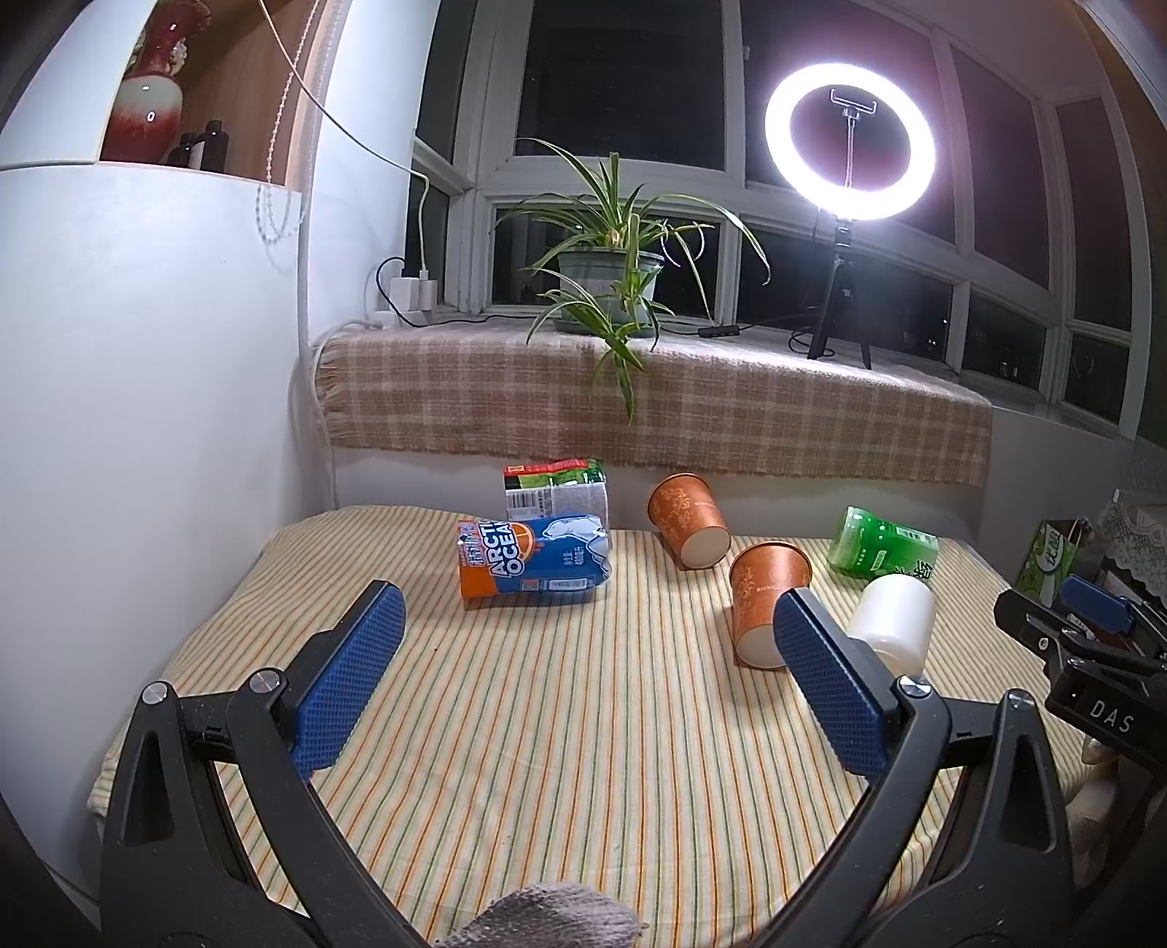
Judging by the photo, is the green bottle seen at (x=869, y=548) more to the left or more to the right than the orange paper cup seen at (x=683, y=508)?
right
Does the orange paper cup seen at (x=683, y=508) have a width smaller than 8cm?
yes
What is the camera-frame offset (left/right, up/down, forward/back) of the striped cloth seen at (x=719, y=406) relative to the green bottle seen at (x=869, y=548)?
13.9cm to the left, 14.7cm up, 9.1cm forward
